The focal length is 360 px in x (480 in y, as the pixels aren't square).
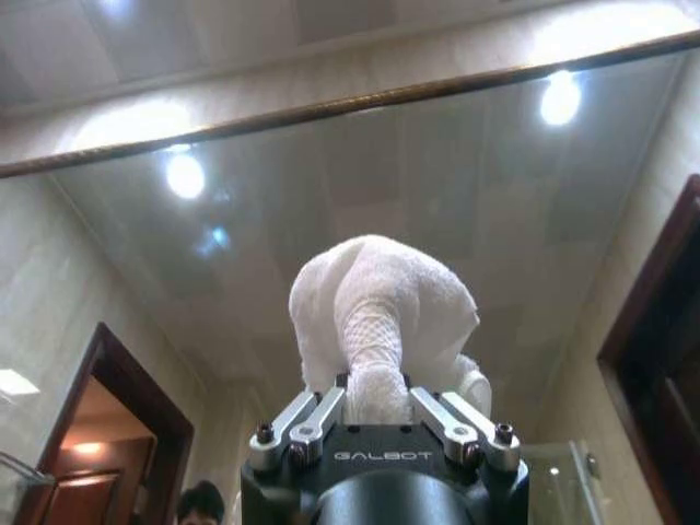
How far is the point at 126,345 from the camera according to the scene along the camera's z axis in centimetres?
157.4

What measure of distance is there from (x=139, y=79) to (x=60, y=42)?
21.4 cm

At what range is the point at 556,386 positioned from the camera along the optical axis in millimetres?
2112

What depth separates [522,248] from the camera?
1.534 m

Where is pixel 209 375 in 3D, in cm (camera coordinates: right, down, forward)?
(-82.7, 45.7, 200.8)

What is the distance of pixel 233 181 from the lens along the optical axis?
4.271ft

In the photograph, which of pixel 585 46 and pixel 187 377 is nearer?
pixel 585 46

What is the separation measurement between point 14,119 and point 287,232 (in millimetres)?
943

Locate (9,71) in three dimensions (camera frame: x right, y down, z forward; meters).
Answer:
(-1.072, -0.456, 1.097)

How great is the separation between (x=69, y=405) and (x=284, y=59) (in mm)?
1208

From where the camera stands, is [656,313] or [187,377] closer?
[656,313]

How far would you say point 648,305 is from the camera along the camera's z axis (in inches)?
51.80

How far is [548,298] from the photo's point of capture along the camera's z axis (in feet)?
5.651

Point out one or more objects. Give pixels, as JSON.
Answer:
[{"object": "mirror", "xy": [275, 176]}, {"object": "towel", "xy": [377, 312]}]

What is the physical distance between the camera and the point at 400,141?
123.2 cm

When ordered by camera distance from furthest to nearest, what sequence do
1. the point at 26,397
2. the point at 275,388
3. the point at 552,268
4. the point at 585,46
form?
the point at 275,388 → the point at 552,268 → the point at 26,397 → the point at 585,46

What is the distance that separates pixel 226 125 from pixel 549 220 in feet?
4.113

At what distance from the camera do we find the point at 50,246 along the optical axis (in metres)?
1.291
